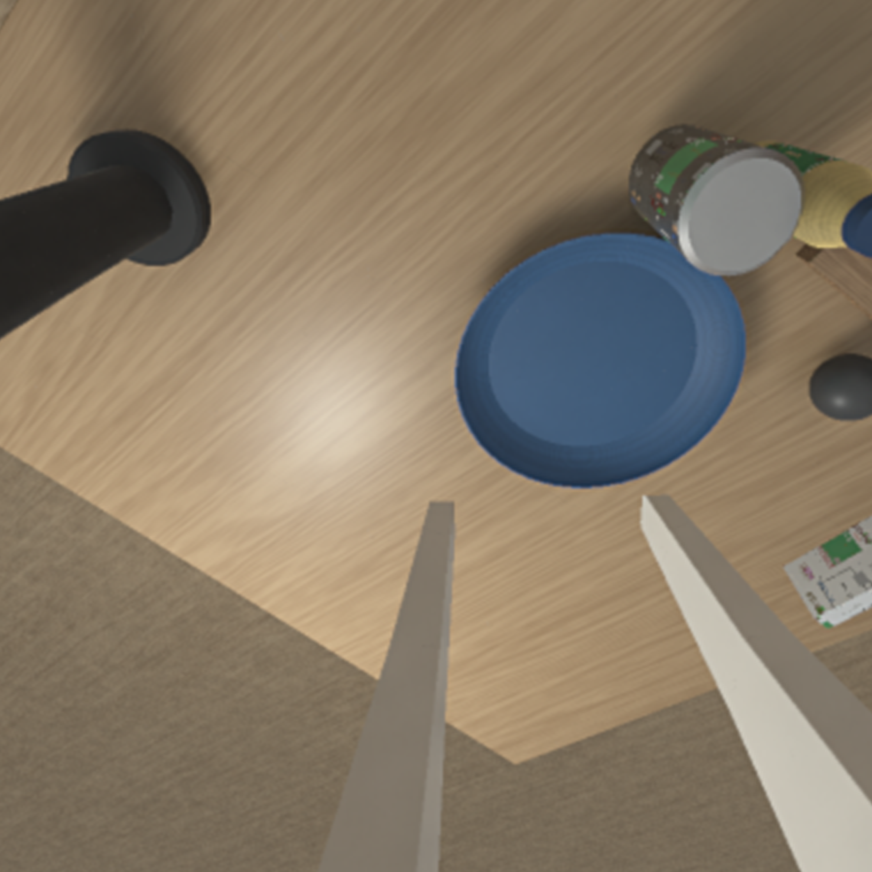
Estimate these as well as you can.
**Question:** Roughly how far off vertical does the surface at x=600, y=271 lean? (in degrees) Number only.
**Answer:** 87

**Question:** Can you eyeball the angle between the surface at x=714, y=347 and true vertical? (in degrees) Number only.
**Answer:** 53

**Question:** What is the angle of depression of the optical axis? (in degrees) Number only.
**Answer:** 54

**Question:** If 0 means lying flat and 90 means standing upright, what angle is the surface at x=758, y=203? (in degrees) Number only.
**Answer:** 0

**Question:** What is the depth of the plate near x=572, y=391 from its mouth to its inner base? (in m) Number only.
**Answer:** 0.028

